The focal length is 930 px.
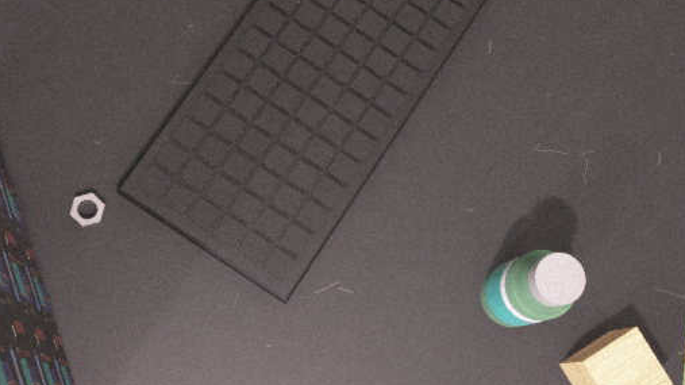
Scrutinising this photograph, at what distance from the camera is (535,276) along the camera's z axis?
53.2 cm

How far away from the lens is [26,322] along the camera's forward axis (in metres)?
0.484

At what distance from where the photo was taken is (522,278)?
55.0cm

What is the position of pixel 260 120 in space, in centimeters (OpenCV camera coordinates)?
(-5.3, -4.6, 61.0)

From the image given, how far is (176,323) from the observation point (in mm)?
592

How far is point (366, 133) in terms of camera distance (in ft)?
2.036

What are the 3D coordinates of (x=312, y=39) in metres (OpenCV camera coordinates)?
(-0.020, -0.102, 0.626)

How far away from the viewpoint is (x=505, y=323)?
23.87 inches

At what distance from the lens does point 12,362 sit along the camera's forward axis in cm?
41.7

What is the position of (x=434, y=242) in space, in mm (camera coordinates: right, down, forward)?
(62, 34, 625)

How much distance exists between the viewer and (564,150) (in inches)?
25.62

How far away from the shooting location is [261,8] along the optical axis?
630mm
